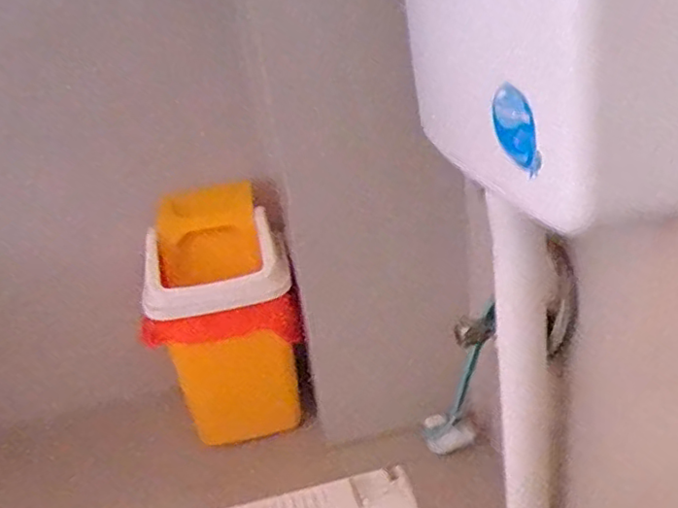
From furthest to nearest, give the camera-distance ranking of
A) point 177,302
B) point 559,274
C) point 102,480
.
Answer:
1. point 102,480
2. point 177,302
3. point 559,274

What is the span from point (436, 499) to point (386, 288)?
1.129 ft

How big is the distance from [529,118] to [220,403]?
0.766 meters

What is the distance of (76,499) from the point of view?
3.271ft

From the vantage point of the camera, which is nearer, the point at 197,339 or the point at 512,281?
the point at 512,281

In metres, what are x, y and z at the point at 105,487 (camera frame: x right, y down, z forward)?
(-0.371, 0.371, 1.013)

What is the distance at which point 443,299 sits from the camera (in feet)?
3.533

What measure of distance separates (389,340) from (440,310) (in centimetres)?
10.2

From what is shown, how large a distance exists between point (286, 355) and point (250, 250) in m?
0.184

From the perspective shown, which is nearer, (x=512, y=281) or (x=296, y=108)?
(x=512, y=281)

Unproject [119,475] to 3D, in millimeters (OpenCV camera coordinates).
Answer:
(-358, 362, 1041)

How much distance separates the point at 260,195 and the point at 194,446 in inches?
17.16

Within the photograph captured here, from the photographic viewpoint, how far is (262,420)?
1.074m

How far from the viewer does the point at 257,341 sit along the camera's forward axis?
1000 mm

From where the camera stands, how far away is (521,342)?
669 millimetres

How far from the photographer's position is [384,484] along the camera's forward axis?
958mm

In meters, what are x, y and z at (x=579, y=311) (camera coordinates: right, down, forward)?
(0.243, 0.058, 0.645)

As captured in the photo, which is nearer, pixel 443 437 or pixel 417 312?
pixel 443 437

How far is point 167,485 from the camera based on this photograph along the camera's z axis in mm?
1044

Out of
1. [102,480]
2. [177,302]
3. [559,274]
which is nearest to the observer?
[559,274]

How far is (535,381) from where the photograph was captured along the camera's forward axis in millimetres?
697

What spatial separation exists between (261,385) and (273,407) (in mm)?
48

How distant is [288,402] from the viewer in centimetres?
106.6
